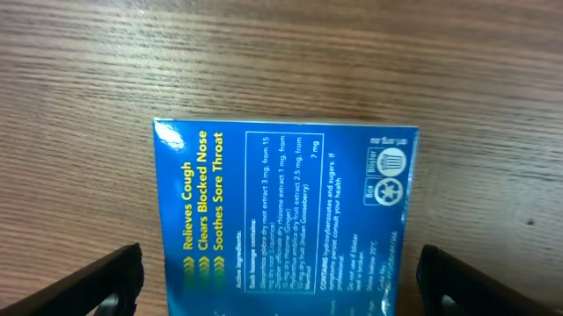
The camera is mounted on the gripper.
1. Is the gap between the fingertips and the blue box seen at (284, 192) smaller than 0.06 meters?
yes
